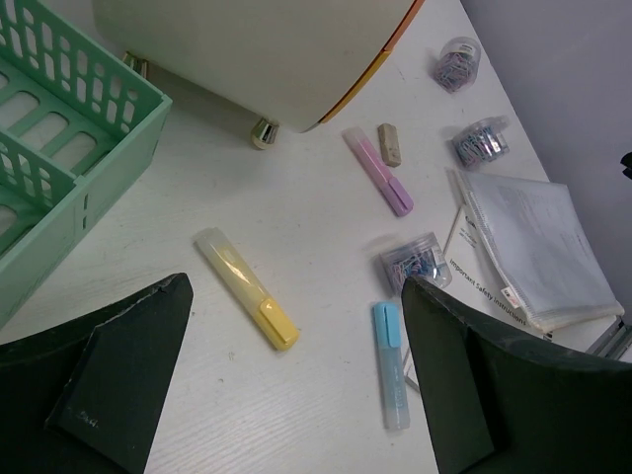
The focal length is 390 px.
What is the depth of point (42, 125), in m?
0.29
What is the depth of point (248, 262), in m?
0.34
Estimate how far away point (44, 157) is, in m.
0.20
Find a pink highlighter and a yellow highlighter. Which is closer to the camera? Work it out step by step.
Pink highlighter: at (367, 155), depth ≈ 44.4 cm
Yellow highlighter: at (211, 241), depth ≈ 32.0 cm
Compare the depths: 32.0 < 44.4
Answer: yellow highlighter
